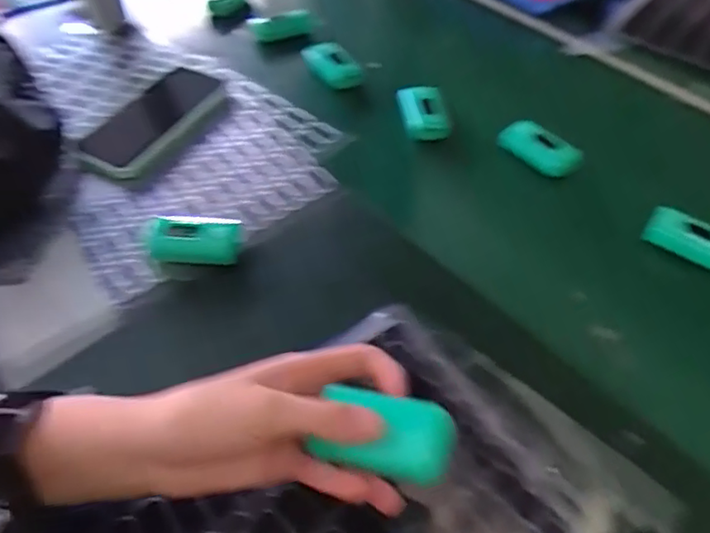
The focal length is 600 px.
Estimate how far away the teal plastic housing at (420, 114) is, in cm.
60.8
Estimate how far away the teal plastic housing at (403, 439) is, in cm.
28.5
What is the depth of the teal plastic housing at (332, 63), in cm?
66.8
